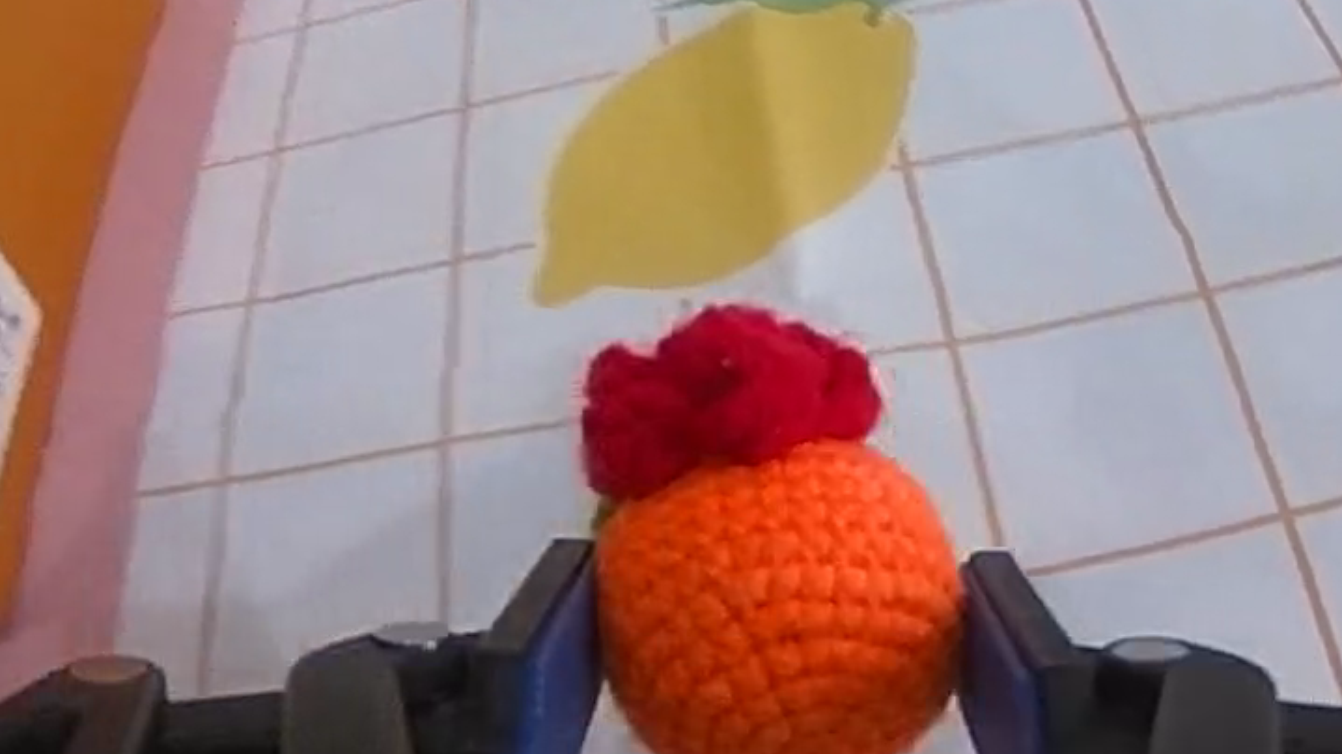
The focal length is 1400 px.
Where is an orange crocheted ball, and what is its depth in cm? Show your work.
Location: (781, 590)
Endpoints: (597, 564), (945, 540)
Span in the image = sqrt((945 - 597)**2 + (564 - 540)**2) = 349 px
True span ~ 3.3 cm
Depth = focal length * true span / span in the image = 1400 * 3.3 / 349 = 13.2 cm
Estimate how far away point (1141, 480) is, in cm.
23.2
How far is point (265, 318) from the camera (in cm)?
29.0
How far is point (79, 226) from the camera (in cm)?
30.9
